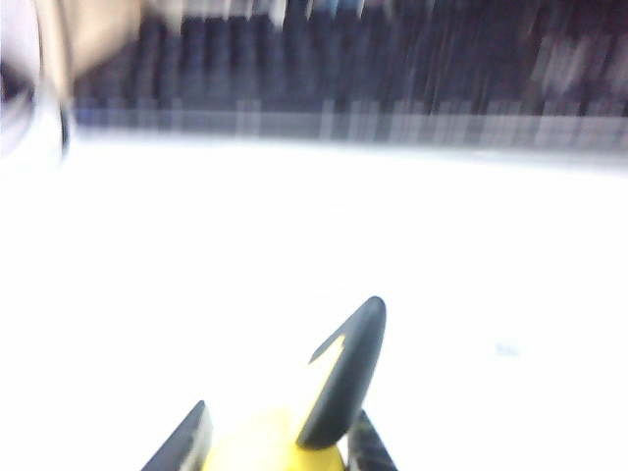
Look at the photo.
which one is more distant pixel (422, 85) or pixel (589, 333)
pixel (422, 85)

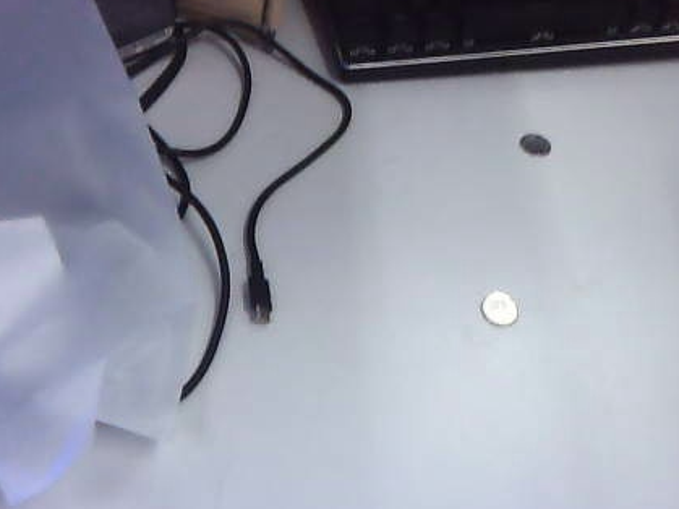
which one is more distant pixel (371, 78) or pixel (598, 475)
pixel (371, 78)

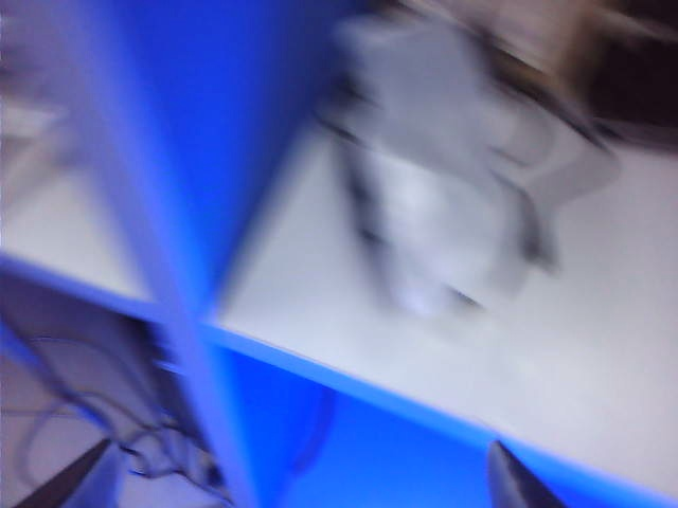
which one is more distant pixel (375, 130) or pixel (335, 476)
pixel (335, 476)

